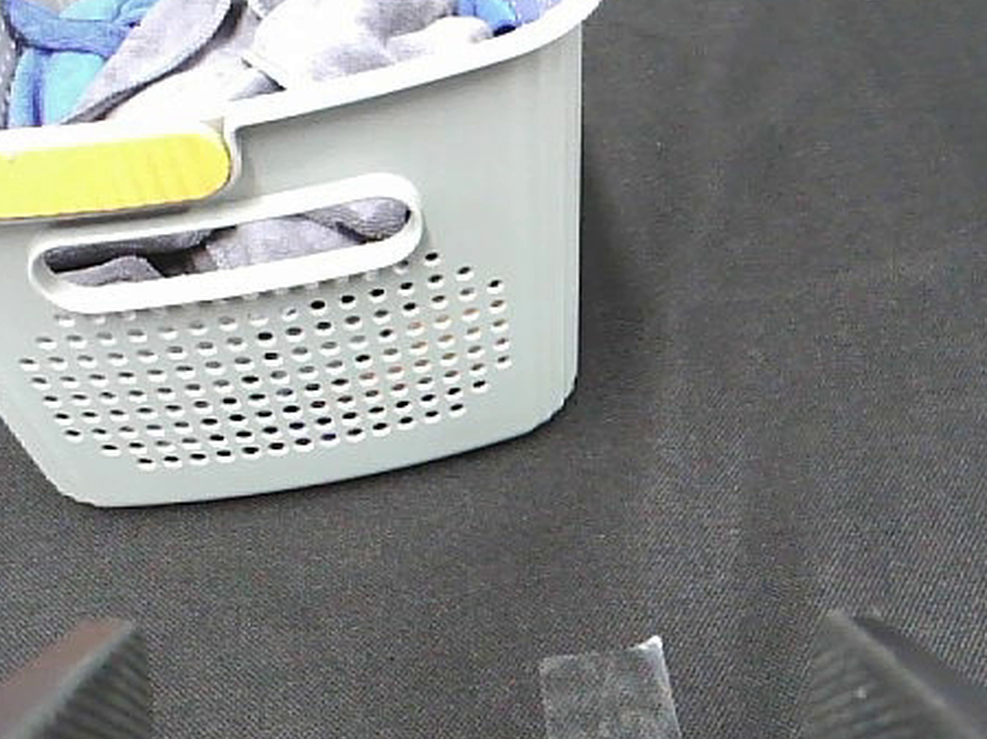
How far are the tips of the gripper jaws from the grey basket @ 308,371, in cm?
My estimate: 28.4 centimetres.

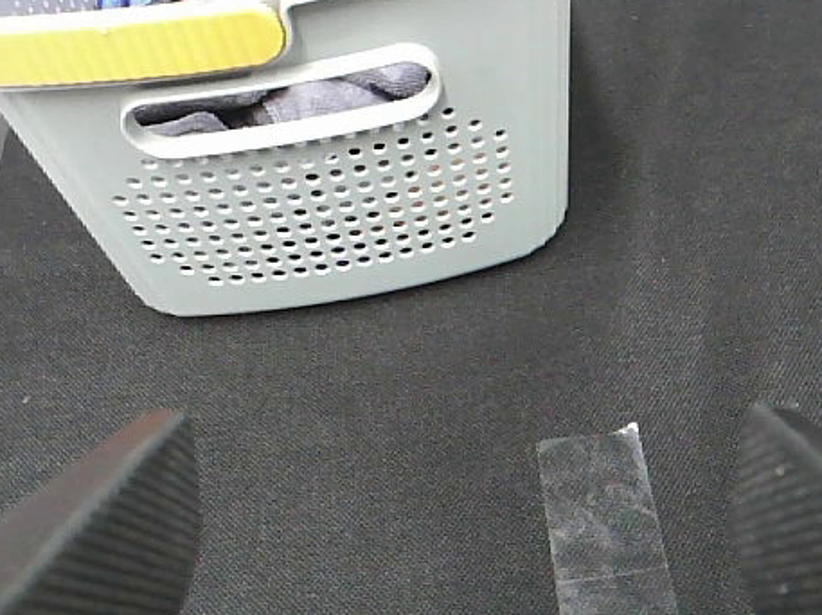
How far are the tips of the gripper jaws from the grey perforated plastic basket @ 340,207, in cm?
My estimate: 28.3 centimetres.

